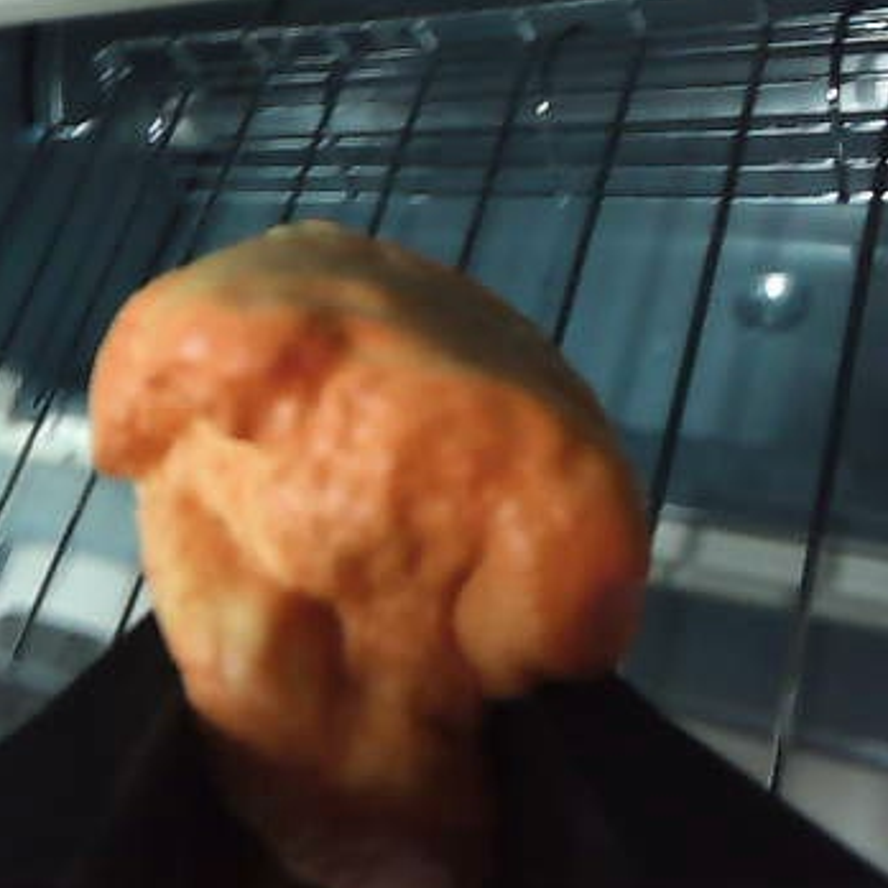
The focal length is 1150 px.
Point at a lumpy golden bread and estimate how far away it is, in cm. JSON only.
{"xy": [396, 534], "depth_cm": 7.9}
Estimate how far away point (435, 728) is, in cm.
8.1
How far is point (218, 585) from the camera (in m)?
0.08
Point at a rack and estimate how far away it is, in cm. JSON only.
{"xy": [838, 100], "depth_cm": 24.3}
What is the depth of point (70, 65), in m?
0.32
